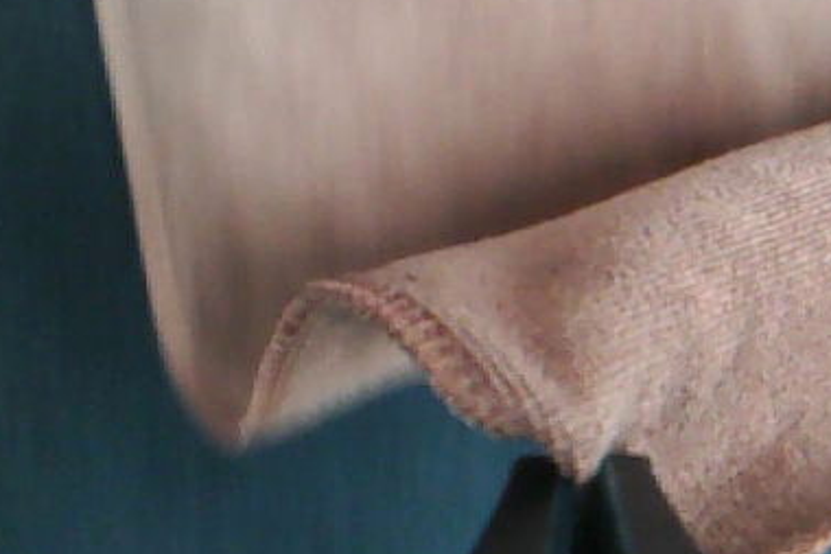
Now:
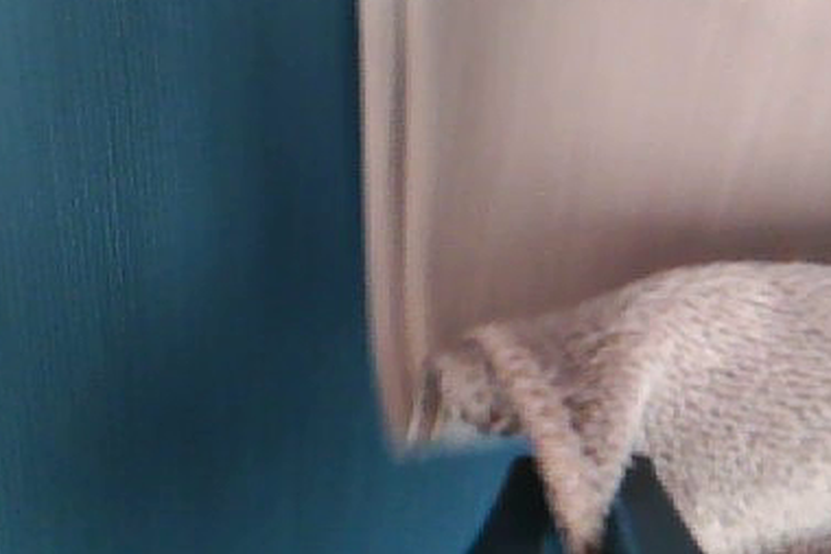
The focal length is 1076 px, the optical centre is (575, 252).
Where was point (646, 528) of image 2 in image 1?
on the gripper
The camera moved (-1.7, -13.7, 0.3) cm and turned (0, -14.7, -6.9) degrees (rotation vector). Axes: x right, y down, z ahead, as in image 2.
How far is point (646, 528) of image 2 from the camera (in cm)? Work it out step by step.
Match in image 1: it moves with the camera, so can't triangulate
Depth by eye ≈ 9.8 cm
